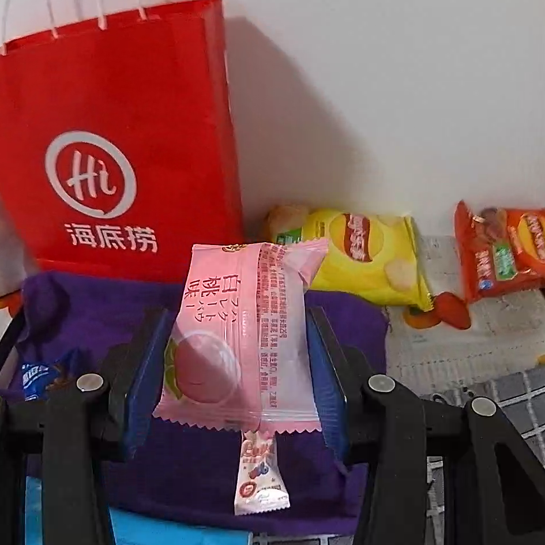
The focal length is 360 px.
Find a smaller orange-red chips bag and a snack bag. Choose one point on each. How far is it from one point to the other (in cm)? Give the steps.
Smaller orange-red chips bag: at (509, 250), depth: about 32.0 cm
Snack bag: at (236, 356), depth: about 9.9 cm
Difference in the image plane: about 31.5 cm
Depth difference = 32.0 - 9.9 = 22.1 cm
Total distance = sqrt(difference in the image plane^2 + depth difference^2) = sqrt(31.5^2 + 22.1^2) = 38.5 cm
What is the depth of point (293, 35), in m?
0.28
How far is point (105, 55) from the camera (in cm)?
19.9
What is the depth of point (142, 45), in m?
0.19
